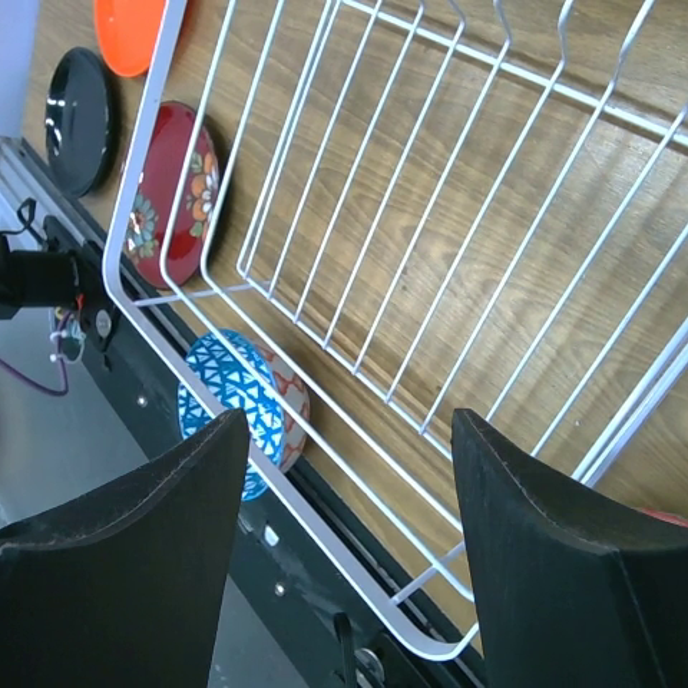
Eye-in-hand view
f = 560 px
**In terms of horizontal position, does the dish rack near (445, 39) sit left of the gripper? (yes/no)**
no

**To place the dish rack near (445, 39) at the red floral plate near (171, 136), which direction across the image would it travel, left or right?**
left

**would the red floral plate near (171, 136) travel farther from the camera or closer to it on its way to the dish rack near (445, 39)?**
closer

